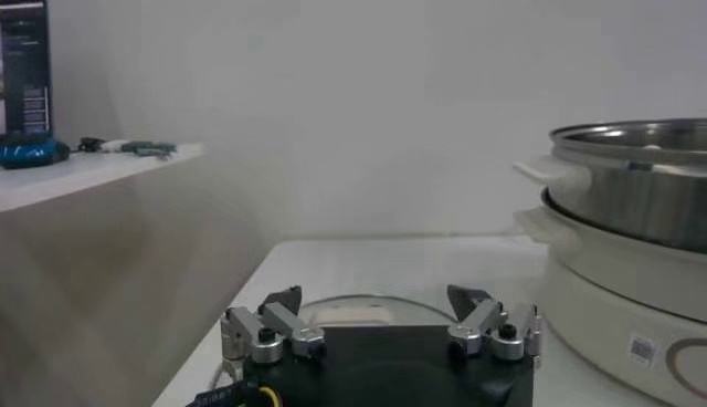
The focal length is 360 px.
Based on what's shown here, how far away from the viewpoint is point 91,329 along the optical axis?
2.762 ft

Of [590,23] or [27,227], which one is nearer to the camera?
[590,23]

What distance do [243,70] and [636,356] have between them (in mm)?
676

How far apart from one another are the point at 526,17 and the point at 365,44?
0.268 meters

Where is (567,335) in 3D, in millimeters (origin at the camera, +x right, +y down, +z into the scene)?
(214, 131, 367)

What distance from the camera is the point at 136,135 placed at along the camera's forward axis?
707 mm

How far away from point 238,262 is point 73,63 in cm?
48.8

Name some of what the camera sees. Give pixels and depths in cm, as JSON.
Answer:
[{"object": "cover", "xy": [365, 315], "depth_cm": 34.8}]

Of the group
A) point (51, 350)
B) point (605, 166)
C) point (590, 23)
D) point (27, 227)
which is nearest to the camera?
point (605, 166)

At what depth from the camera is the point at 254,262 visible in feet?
2.497

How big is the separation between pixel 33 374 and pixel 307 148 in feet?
2.967

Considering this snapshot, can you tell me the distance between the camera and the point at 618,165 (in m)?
0.289

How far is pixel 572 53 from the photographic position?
23.64 inches

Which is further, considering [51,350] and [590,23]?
[51,350]

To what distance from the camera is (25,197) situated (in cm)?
31.3

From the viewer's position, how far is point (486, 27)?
1.969ft

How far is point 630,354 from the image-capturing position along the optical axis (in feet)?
0.996

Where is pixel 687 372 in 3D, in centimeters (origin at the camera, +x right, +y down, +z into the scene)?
(25.3, 12.6, 27.5)
